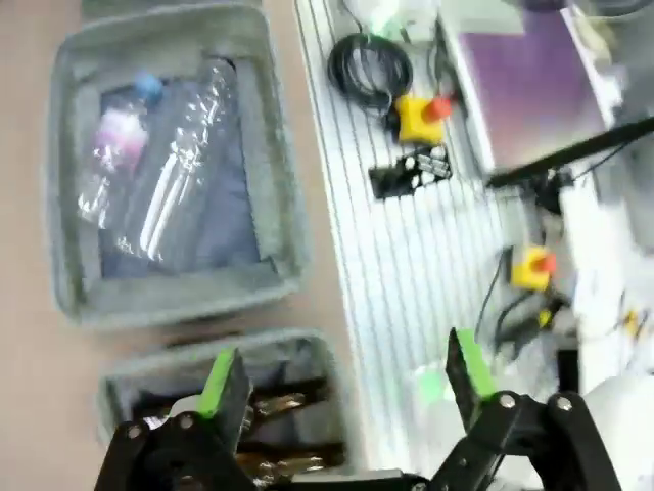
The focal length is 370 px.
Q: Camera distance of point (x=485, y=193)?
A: The depth is 696 mm.
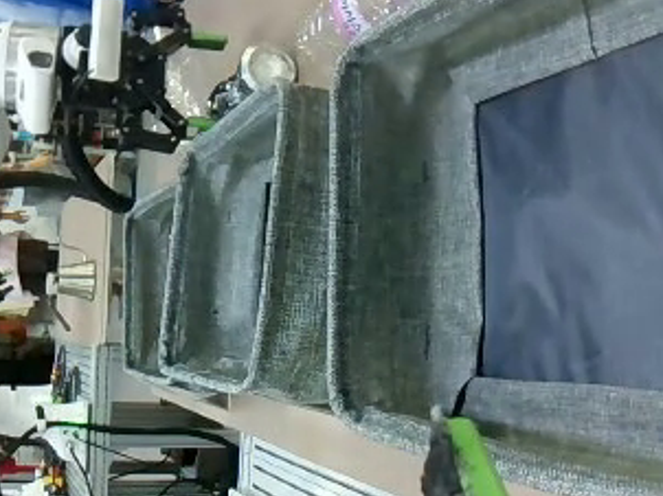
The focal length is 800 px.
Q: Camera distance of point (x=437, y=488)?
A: The depth is 132 mm.
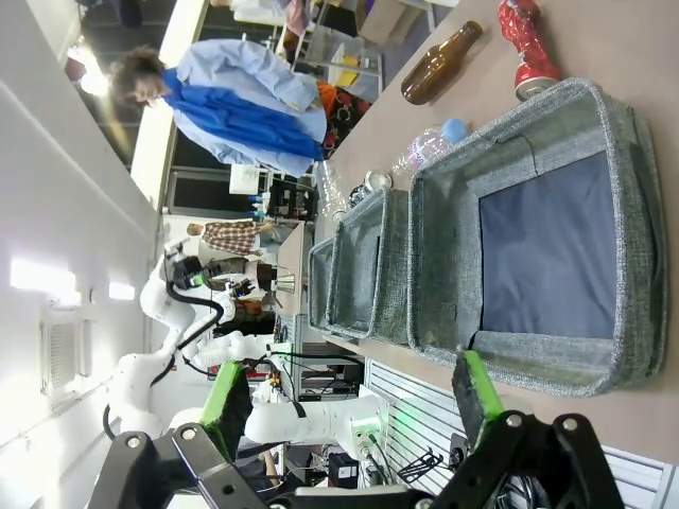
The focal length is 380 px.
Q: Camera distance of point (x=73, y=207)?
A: The depth is 2711 mm.
